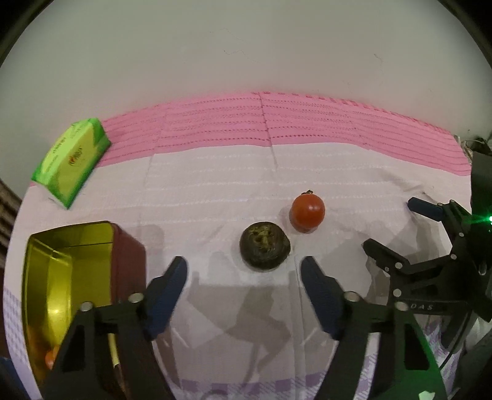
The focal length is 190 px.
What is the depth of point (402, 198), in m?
0.188
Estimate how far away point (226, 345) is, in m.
0.124
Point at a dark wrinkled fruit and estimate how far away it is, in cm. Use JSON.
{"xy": [263, 243], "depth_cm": 14.1}
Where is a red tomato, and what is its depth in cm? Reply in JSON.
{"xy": [306, 214], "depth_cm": 15.7}
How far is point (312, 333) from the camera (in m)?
0.127
